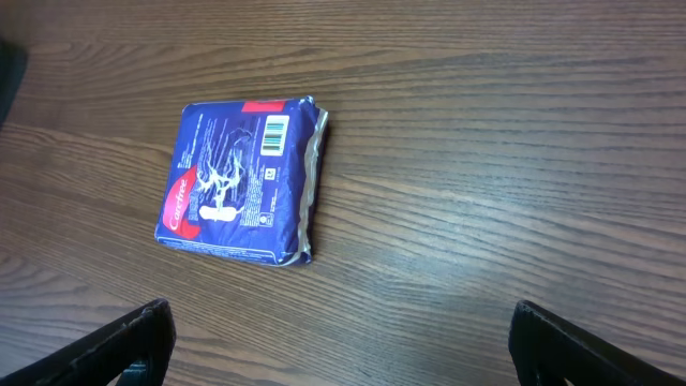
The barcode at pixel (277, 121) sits 7.8 inches from the gripper's fingertips.
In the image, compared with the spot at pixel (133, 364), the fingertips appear higher.
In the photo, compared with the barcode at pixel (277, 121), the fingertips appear lower.
